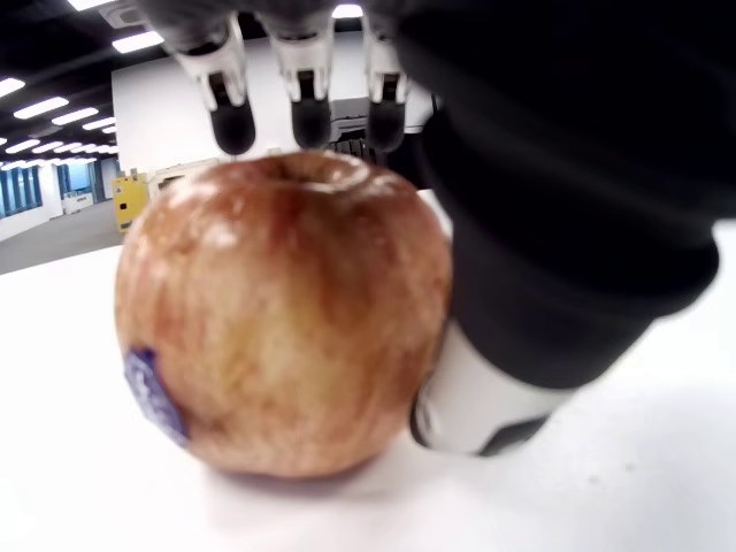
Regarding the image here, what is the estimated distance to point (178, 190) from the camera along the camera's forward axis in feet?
0.277

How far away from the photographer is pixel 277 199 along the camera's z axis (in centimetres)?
7.7

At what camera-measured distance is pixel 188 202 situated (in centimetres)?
8.0

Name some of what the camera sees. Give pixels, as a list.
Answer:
- red-yellow apple (283, 316)

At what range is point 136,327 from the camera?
2.99 inches

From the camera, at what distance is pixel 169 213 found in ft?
0.262

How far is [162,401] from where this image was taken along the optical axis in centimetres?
7.5

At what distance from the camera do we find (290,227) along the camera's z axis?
7.4cm
